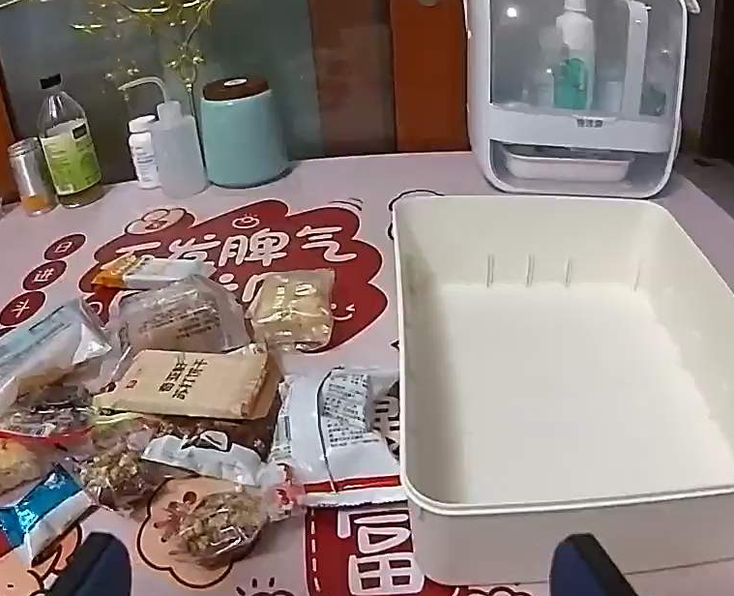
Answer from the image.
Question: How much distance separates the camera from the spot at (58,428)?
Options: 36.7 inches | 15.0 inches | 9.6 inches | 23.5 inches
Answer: 15.0 inches

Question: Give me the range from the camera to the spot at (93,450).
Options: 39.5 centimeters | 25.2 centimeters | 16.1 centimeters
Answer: 39.5 centimeters

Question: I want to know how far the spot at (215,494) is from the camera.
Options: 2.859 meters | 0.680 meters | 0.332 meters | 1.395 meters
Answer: 0.332 meters

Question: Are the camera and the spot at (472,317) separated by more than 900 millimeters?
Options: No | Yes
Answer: No

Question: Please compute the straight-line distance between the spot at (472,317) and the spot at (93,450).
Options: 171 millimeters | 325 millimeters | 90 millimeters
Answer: 325 millimeters

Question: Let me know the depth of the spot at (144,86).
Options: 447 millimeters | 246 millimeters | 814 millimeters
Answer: 814 millimeters

